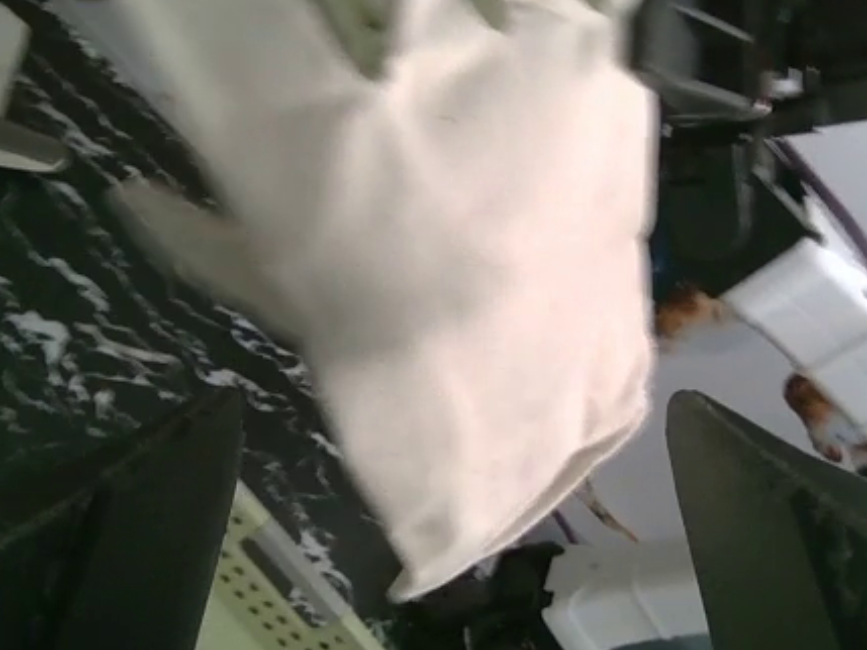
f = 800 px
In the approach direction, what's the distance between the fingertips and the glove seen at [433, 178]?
About 3.9 centimetres.
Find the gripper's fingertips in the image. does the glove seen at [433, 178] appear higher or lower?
Higher.
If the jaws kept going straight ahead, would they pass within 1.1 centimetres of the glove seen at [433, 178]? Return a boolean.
False
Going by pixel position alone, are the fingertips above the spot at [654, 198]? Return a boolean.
False.
